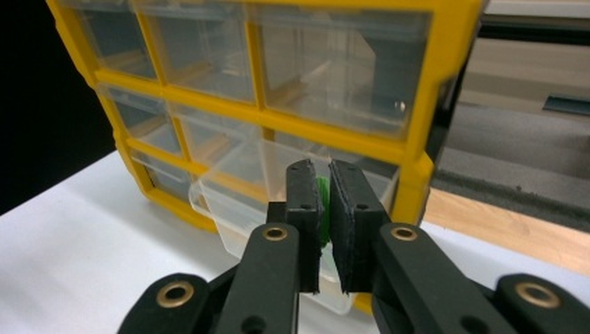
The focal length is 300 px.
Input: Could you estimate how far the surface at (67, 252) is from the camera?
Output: Roughly 41.4 cm.
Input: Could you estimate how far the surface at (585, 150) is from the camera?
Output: Roughly 151.1 cm.
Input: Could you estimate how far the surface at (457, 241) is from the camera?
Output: Roughly 38.7 cm.
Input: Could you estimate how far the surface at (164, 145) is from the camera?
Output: Roughly 37.1 cm.
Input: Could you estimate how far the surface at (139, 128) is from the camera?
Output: Roughly 38.1 cm.
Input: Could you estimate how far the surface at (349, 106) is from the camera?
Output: Roughly 20.6 cm.
